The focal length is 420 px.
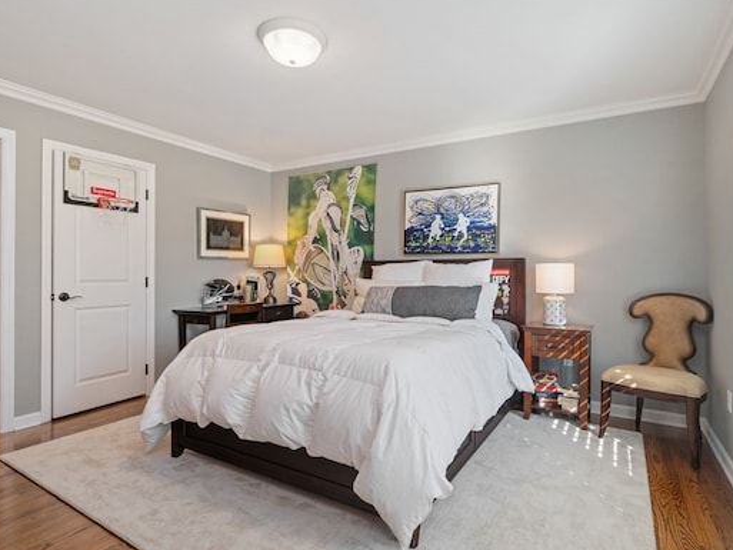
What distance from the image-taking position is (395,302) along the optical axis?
3.39 meters

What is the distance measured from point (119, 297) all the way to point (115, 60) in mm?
1985

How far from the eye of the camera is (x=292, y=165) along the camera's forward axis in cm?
509

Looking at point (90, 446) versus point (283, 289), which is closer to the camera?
point (90, 446)

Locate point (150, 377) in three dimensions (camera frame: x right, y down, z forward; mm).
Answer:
(-2032, 971, 4028)

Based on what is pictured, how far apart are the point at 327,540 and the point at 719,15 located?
320cm

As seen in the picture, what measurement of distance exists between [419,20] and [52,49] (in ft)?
7.35

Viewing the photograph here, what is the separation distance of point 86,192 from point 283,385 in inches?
109

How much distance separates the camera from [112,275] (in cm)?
374

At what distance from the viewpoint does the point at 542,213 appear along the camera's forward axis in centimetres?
360

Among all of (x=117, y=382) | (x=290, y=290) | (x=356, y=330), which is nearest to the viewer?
(x=356, y=330)

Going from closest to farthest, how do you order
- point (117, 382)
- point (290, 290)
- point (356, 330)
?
point (356, 330) < point (117, 382) < point (290, 290)

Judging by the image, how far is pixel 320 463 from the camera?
197 cm

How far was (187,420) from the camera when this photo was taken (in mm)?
2442

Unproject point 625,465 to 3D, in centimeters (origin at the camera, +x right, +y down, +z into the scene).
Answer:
(153, 112, 240)

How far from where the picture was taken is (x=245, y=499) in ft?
6.89

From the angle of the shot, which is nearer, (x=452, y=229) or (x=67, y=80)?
(x=67, y=80)

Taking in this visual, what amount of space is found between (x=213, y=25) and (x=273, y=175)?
3008mm

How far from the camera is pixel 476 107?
132 inches

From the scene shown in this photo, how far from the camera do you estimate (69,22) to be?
232cm

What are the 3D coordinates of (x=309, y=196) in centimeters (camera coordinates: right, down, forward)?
(-67, -94, 496)

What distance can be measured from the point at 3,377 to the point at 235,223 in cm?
243

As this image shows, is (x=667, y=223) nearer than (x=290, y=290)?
Yes
